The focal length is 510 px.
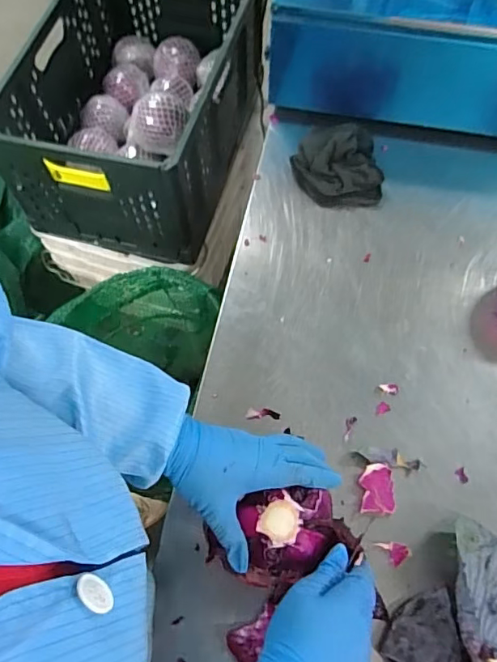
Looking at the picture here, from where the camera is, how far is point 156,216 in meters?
1.025

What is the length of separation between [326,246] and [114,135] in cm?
76.9

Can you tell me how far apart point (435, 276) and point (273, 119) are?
15.20 inches

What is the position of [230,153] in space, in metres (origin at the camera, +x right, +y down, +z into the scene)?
(-0.045, -0.411, 1.197)

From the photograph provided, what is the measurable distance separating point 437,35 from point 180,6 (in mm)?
804

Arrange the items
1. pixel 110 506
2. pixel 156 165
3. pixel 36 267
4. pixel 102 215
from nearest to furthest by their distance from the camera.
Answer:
pixel 110 506, pixel 156 165, pixel 102 215, pixel 36 267

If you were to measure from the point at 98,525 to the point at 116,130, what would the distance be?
1.202 meters

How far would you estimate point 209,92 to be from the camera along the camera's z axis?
984mm

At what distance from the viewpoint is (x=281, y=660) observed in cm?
38.5

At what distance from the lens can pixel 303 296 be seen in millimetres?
721

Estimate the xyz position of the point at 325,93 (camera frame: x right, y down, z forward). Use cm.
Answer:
(12.5, -38.9, 85.7)

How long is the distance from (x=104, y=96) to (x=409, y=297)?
952mm

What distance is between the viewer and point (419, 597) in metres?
0.546

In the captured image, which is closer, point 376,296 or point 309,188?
point 376,296

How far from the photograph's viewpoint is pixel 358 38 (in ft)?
2.501

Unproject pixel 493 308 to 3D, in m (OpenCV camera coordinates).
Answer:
(0.338, -0.030, 0.718)

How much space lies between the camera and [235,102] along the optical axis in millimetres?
1156

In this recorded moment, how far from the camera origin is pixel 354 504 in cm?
59.3

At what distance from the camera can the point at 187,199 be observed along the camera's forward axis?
3.448ft

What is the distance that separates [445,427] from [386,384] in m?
0.088

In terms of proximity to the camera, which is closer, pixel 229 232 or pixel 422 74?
pixel 422 74

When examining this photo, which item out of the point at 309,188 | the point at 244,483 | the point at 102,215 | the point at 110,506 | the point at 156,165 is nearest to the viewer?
the point at 110,506

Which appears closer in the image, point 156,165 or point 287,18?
point 287,18
